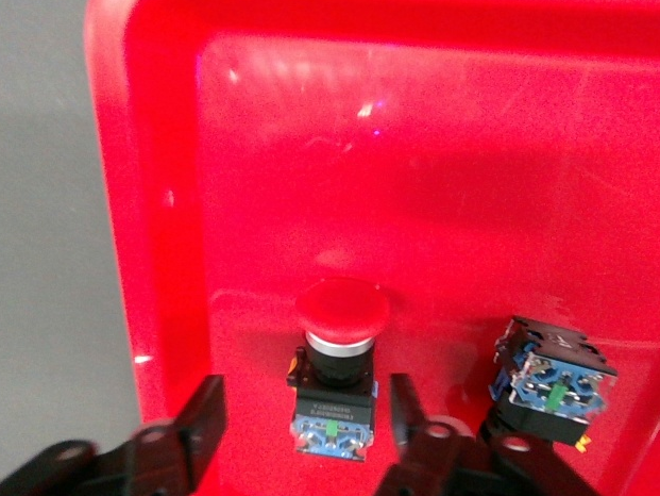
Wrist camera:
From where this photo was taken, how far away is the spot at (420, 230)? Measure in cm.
17.1 cm
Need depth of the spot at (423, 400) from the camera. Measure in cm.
20.4 cm
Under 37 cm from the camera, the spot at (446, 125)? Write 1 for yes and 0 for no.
1
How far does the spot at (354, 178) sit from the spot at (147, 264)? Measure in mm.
90 mm
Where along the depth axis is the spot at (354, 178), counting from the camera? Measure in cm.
16.6 cm
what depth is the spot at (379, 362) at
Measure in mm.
199 mm
